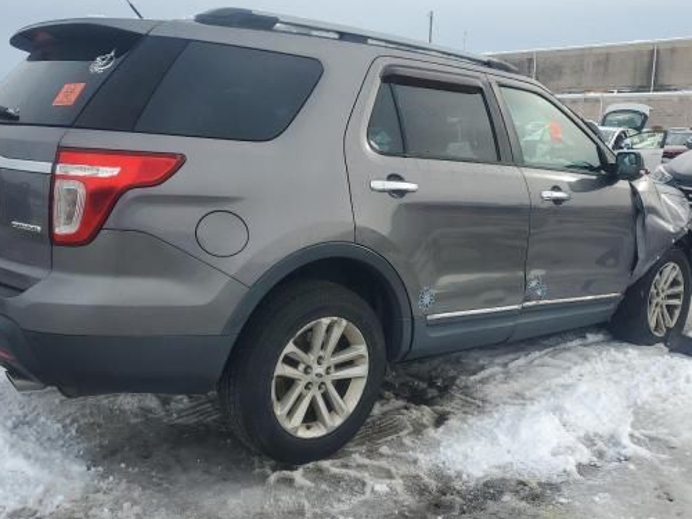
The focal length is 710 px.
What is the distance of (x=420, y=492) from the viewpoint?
2.96 m

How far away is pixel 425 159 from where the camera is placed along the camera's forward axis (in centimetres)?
336

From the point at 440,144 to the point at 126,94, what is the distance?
156 centimetres

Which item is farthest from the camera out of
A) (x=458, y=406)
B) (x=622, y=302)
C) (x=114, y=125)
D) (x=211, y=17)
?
(x=622, y=302)

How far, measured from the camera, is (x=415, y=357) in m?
3.52

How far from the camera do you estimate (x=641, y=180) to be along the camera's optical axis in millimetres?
4790

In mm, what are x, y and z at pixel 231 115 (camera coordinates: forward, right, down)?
(2756, -450, -567)

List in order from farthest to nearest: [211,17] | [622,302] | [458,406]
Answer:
[622,302], [458,406], [211,17]

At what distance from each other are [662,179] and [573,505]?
20.9 ft

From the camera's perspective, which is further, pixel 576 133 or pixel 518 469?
pixel 576 133

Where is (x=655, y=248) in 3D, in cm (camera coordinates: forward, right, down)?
(474, 203, -7)

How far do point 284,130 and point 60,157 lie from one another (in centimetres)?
87

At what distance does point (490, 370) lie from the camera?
4.34 m

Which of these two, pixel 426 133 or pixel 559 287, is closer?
pixel 426 133

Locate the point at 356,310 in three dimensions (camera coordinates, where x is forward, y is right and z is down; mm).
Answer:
(3089, 44, 222)

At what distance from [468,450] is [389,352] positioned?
569 millimetres

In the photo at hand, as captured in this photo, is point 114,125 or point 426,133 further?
point 426,133

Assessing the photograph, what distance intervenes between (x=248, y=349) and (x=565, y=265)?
2.14 metres

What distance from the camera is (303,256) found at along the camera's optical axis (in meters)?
2.83

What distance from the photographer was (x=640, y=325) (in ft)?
15.9

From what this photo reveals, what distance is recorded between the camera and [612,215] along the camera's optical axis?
14.5 feet

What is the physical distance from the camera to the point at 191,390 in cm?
277

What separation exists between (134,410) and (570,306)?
2557 millimetres
